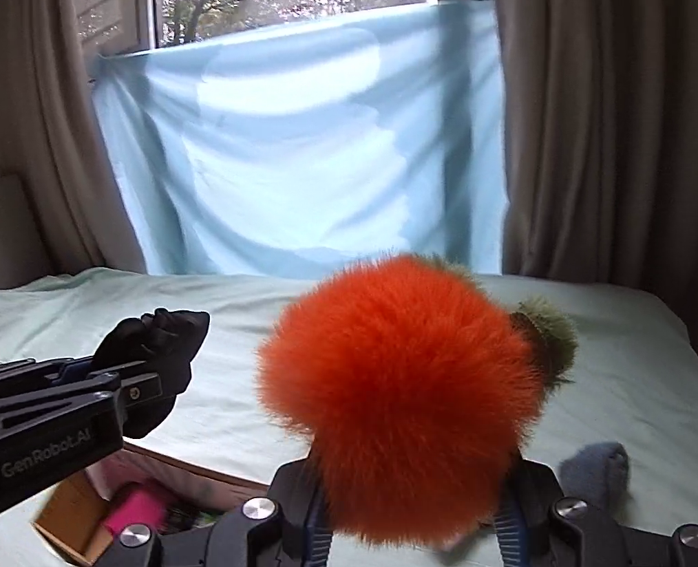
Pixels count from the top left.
The offset in depth of point <97, 221> relative to point <407, 72> is 247 mm.
The offset in depth of point <55, 332> relative to point <460, 426> is 814 mm.
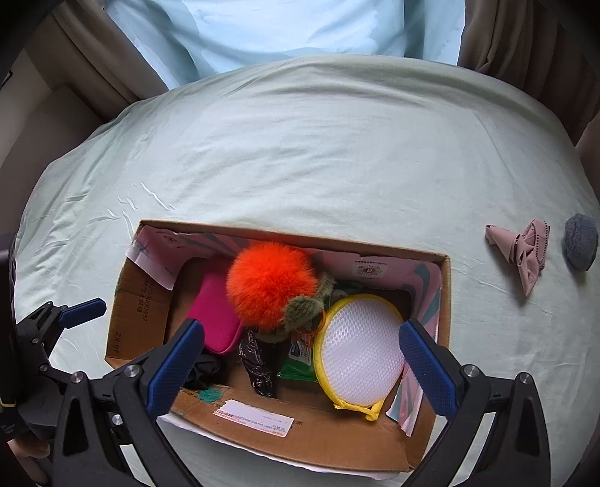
The offset in depth of point <196, 162> relative to point <433, 128> is 74 mm.
The offset in depth of point <410, 133> relative to point <432, 207> is 47 mm.
